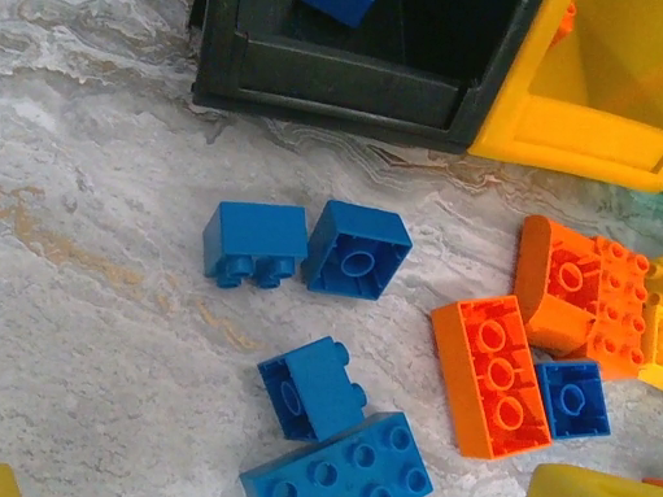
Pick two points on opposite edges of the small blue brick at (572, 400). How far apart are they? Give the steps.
True size: about 3.2 cm
Opposite edges: (566, 362), (579, 436)
Size in the image = sqrt((579 - 566)^2 + (436 - 362)^2) = 75 px
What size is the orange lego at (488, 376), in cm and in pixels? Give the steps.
True size: about 6.3 cm
Opposite edges: (471, 300), (507, 454)
Size in the image = sqrt((507 - 471)^2 + (454 - 300)^2) = 158 px
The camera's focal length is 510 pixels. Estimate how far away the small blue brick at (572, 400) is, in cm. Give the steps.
Distance = focal length * true size / size in the image = 510 * 3.2 / 75 = 21.8 cm
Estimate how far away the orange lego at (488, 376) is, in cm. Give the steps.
Distance = focal length * true size / size in the image = 510 * 6.3 / 158 = 20.3 cm
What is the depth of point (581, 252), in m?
0.24
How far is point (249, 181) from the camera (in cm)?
21.6
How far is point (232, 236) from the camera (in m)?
0.17
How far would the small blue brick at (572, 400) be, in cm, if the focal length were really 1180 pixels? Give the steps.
Distance = focal length * true size / size in the image = 1180 * 3.2 / 75 = 50.3 cm
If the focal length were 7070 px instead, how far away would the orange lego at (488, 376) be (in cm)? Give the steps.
Distance = focal length * true size / size in the image = 7070 * 6.3 / 158 = 281.9 cm
